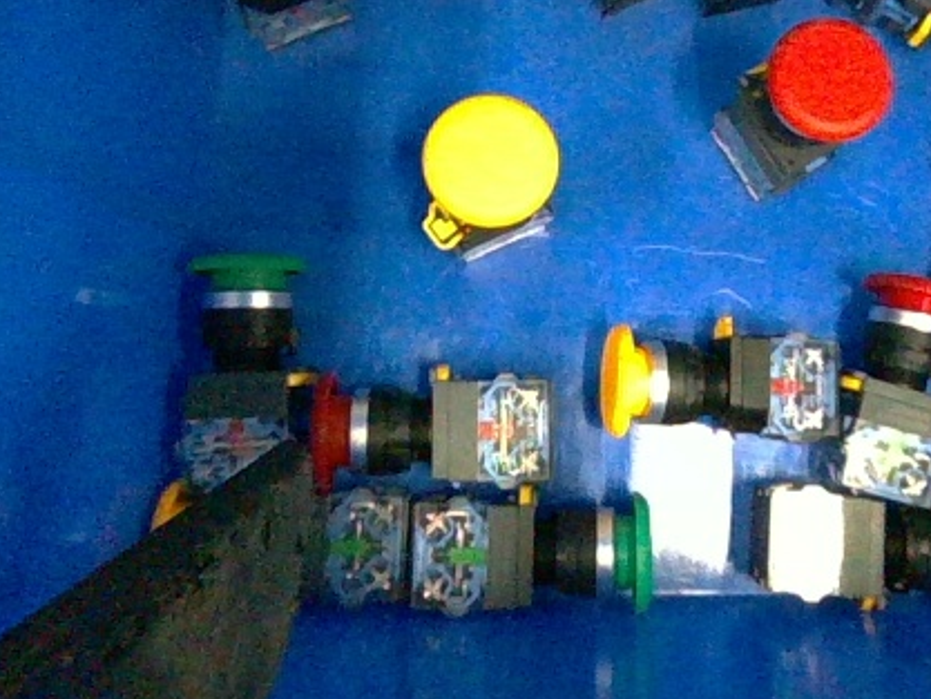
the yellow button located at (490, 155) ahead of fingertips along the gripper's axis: 15.9 cm.
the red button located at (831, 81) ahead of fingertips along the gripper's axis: 18.0 cm.
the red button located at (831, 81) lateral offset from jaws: Right 6.1 cm.
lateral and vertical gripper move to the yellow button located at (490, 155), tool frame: Left 3.8 cm, then down 2.2 cm.
